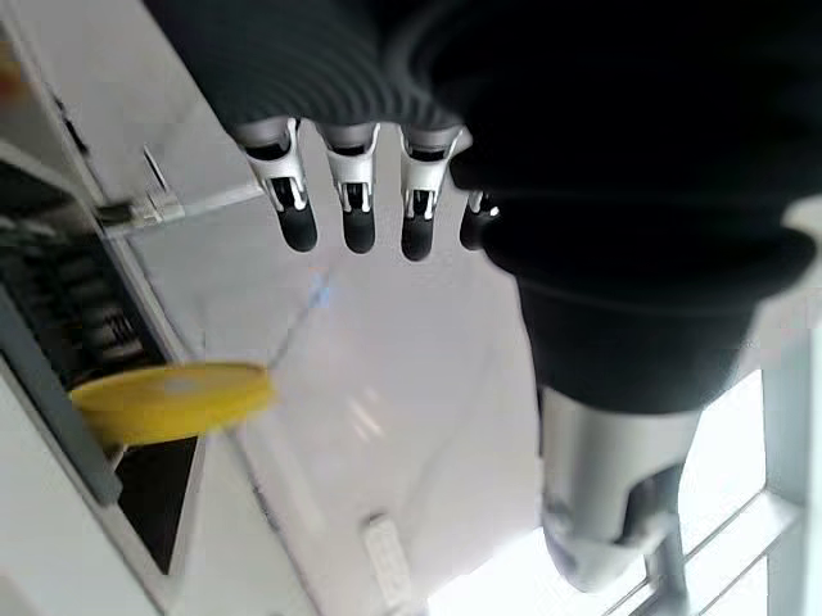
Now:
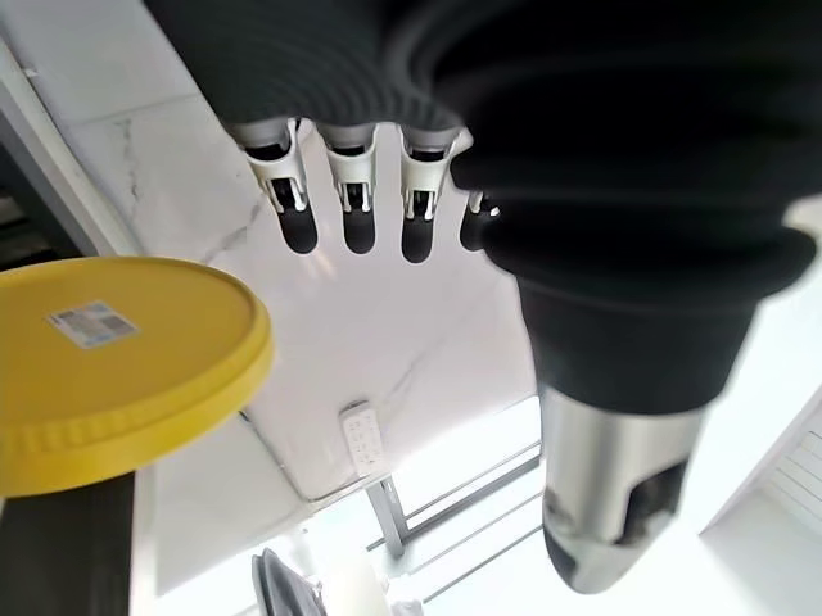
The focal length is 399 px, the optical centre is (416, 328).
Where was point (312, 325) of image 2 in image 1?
[329, 438]
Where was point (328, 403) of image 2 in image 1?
[348, 517]
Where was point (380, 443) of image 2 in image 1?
[405, 564]
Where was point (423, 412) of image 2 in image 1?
[443, 527]
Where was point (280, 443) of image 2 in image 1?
[306, 561]
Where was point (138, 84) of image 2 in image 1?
[213, 281]
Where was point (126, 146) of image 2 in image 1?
[202, 318]
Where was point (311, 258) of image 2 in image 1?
[325, 382]
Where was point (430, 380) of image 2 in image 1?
[444, 490]
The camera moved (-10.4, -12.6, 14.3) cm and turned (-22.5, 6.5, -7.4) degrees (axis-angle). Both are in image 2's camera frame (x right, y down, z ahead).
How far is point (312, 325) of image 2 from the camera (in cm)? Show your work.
Match in image 1: (329, 438)
Lens distortion: small
Corrected for the turn = (329, 438) rotated by (22.5, -6.5, 7.4) degrees = (279, 264)
Disparity in y = 264 - 325 = -61 px
Pixels from centre = 264 - 328 = -64 px
Depth = (focal length * move down - pixels from centre * move ahead) / disparity = (399 * (-12.6) - (-64) * 14.3) / (-61) = (-5027.4 - (-915.2)) / (-61) = -4112.2 / (-61) = 67.4 cm
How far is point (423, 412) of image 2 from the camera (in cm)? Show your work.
Match in image 1: (443, 527)
Lens distortion: small
Corrected for the turn = (443, 527) rotated by (22.5, -6.5, 7.4) degrees = (383, 355)
Disparity in y = 355 - 412 = -57 px
Pixels from centre = 355 - 328 = 27 px
Depth = (focal length * move down - pixels from centre * move ahead) / disparity = (399 * (-12.6) - 27 * 14.3) / (-57) = (-5027.4 - 386.1) / (-57) = -5413.5 / (-57) = 95.0 cm
